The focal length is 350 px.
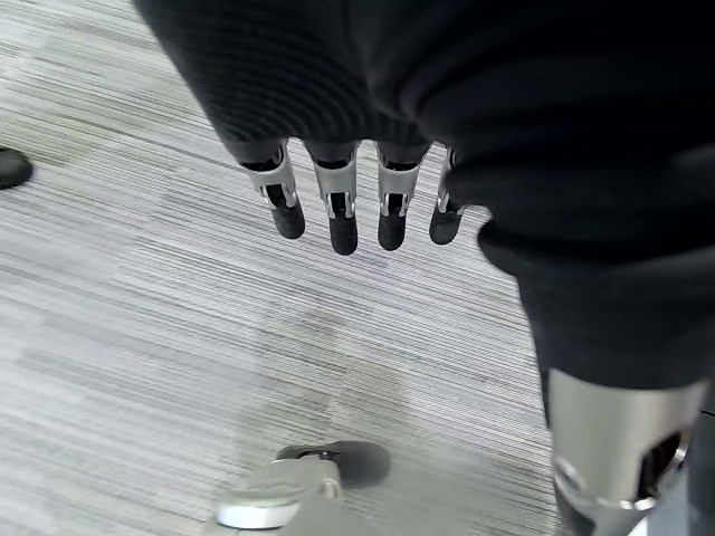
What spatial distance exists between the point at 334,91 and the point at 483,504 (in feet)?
2.00

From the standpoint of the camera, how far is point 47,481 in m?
0.48

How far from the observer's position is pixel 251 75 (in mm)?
71

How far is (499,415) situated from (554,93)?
1.960 ft

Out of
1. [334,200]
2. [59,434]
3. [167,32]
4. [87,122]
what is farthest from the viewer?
[87,122]

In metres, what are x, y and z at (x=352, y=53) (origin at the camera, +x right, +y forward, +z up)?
(-0.002, 0.063, 0.042)

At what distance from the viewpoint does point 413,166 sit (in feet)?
0.44

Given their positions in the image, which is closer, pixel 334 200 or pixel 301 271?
pixel 334 200

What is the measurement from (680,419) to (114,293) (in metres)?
0.67

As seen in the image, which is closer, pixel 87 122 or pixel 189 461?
pixel 189 461

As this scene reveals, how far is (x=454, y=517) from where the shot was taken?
0.52 meters

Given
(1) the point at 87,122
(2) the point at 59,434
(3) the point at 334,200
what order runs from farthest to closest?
(1) the point at 87,122
(2) the point at 59,434
(3) the point at 334,200

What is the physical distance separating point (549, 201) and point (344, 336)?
1.747ft

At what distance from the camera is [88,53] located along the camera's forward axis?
2.211 feet

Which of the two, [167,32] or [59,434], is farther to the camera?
[59,434]

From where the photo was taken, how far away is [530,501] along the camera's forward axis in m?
0.53

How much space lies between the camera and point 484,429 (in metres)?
0.56

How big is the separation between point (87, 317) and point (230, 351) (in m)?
0.22

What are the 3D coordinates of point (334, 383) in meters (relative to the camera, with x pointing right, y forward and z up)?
(-0.049, 0.554, -0.152)

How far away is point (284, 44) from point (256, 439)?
0.55 metres

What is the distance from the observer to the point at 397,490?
0.52 metres

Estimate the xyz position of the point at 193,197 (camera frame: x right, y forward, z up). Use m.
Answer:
(-0.299, 0.611, 0.159)

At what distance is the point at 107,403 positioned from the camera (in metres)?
0.51
